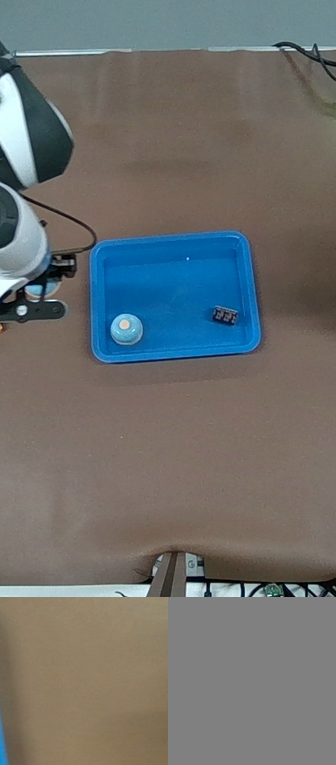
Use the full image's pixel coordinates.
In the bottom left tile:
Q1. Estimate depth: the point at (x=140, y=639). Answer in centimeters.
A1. About 32.8 centimeters.

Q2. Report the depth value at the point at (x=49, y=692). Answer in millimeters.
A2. Maybe 321 millimeters.

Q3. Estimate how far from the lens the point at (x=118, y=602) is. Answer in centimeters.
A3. Roughly 31.8 centimeters.

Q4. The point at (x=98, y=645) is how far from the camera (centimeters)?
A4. The depth is 32.1 centimeters.

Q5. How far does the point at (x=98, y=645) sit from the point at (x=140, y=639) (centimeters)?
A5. 4.1 centimeters or so.

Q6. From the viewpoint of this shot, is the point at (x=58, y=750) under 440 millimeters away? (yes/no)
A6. Yes.

